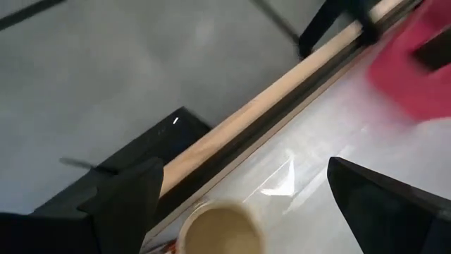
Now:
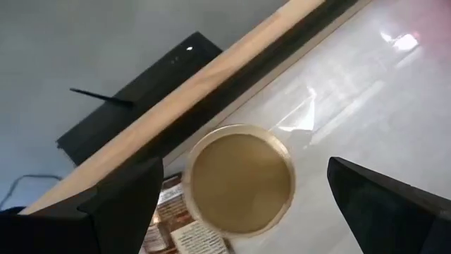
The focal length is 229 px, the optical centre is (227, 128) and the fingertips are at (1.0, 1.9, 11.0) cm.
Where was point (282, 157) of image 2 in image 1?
[257, 231]
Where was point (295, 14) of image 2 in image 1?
[265, 104]
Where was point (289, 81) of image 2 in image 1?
[266, 153]
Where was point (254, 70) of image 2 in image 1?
[235, 147]
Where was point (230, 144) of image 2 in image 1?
[213, 219]
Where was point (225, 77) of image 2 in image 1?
[210, 154]
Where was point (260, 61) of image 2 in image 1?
[240, 139]
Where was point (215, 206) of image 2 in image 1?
out of view
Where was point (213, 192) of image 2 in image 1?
out of view
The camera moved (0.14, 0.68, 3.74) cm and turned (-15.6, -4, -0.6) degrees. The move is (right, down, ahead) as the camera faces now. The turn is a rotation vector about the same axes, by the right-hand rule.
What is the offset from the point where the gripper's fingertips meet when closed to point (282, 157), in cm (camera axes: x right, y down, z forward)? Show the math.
Match in image 1: (257, 231)
Lens distortion: small, but the parallax is too slight for a reliable depth
Depth ≈ 11.9 cm
Right of the camera = (x − centre x) × depth ÷ focal length = (282 − 227) × 11.9 ÷ 229 = 2.9 cm
Down from the camera = (y − centre y) × depth ÷ focal length = (157 − 128) × 11.9 ÷ 229 = 1.5 cm
Offset = (right, down, depth) − fingertips = (2.9, 1.5, 11.9) − (1.0, 1.9, 11.0) = (1.9, -0.4, 0.9) cm
Between the fingers? maybe
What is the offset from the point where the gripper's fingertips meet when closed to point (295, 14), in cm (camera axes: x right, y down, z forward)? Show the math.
Match in image 1: (265, 104)
Lens distortion: small
With the camera's turn undone = (265, 104) rotated by (15.6, 4, 0.6) degrees = (286, 37)
Disparity in y = 37 − 14 = 23 px
Pixels from centre = 37 − 128 = -91 px
Depth = (focal length × move down − pixels from centre × move ahead) ÷ disparity = (229 × 0.68 − (-91) × 3.74) ÷ 23 = (155.72 − (-340.34)) ÷ 23 = 496.06 ÷ 23 = 21.6 cm
Right of the camera ≈ 6.5 cm
Down from the camera ≈ -10.9 cm
Offset = (right, down, depth) − fingertips = (6.5, -10.9, 21.6) − (1.0, 1.9, 11.0) = (5.5, -12.8, 10.6) cm
Between the fingers? no
